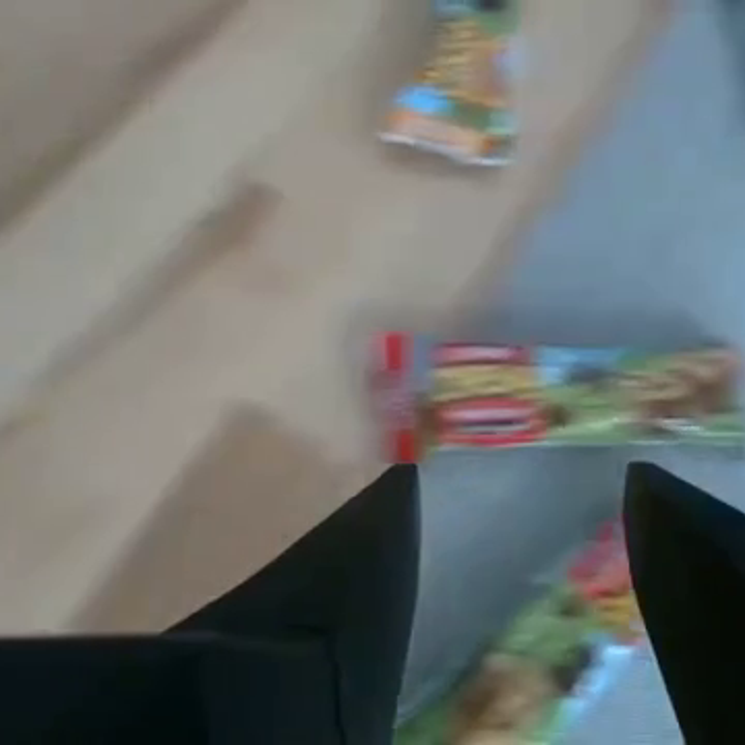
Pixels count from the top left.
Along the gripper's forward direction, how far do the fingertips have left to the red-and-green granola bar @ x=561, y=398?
Something like 94 millimetres.
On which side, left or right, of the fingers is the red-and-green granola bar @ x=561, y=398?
My answer: right.
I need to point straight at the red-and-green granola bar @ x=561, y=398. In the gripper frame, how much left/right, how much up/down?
Shift 22 millimetres right and 23 millimetres down.
